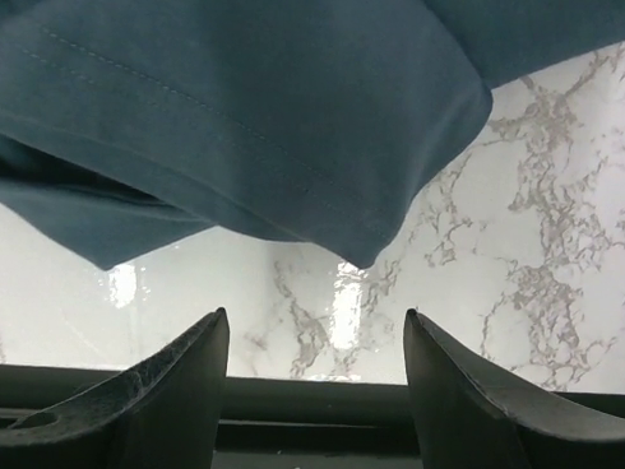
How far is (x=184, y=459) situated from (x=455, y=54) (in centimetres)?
12.7

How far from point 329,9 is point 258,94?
26 millimetres

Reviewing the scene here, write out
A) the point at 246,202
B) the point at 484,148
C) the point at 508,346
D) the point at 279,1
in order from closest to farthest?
the point at 279,1
the point at 246,202
the point at 484,148
the point at 508,346

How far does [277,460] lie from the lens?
8.64 inches

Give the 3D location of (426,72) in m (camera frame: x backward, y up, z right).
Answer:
(-0.139, 0.045, 0.032)

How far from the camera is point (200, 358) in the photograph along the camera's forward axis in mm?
115

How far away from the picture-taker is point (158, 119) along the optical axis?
12.6 centimetres

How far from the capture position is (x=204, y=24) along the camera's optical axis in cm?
11.5

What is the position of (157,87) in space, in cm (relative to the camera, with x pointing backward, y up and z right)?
(-12.1, 3.5, -3.7)

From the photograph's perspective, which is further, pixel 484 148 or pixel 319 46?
pixel 484 148

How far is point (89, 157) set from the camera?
13.2 cm

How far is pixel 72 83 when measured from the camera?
0.118 metres

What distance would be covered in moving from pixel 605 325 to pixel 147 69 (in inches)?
8.01

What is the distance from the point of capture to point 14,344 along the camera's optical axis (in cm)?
19.8

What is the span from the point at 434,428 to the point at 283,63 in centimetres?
9.3

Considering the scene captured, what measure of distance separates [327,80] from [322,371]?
126 millimetres

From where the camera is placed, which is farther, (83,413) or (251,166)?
(251,166)

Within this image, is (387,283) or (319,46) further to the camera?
(387,283)

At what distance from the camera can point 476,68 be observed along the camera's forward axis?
0.165 meters

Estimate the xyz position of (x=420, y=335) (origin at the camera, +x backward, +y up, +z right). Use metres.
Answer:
(-0.125, -0.026, 0.027)

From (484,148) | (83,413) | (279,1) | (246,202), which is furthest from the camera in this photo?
(484,148)

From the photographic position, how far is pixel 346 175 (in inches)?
5.64

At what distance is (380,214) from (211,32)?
0.234 ft
